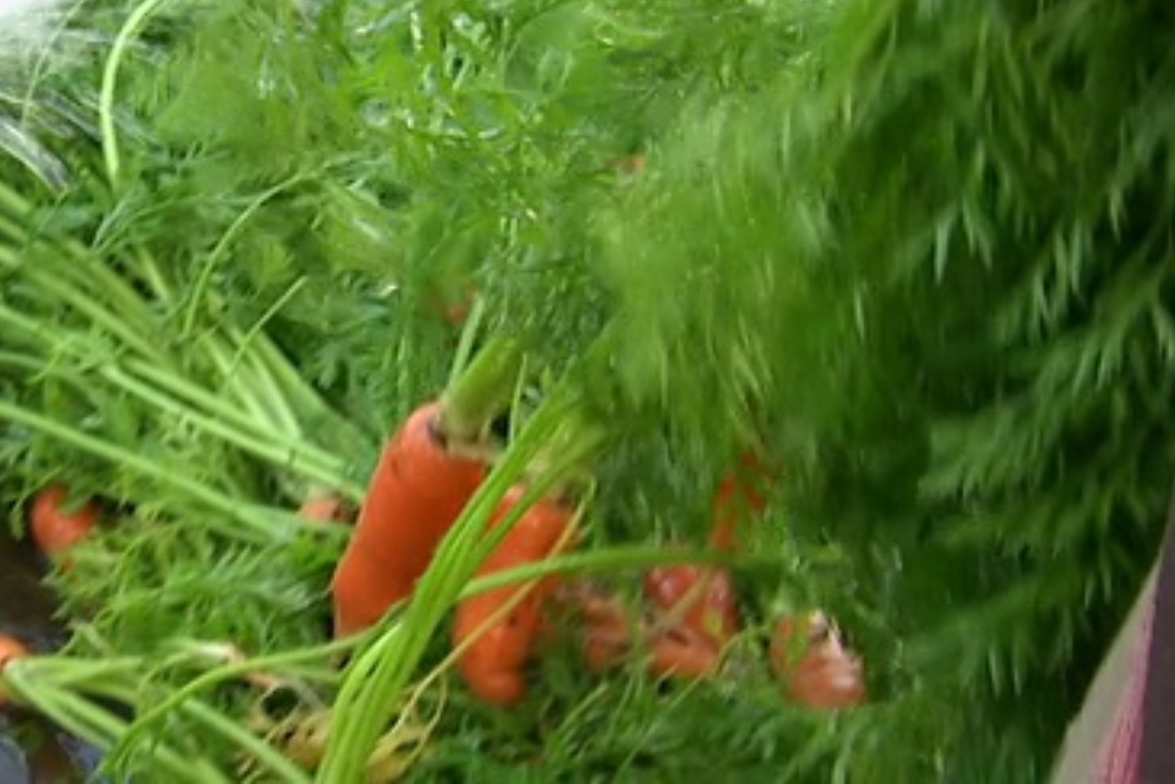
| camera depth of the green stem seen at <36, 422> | 5.1 ft |
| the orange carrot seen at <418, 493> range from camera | 4.5 ft |
